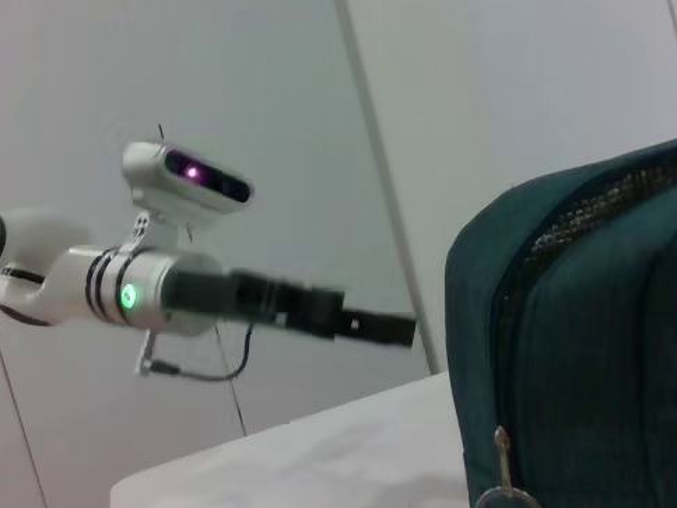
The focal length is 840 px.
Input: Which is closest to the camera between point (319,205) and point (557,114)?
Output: Point (557,114) is closer to the camera.
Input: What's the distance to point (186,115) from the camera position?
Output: I'd estimate 137 cm.
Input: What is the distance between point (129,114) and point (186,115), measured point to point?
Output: I get 9 cm.
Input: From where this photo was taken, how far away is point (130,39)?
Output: It's 136 cm away.
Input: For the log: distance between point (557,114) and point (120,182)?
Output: It's about 76 cm.
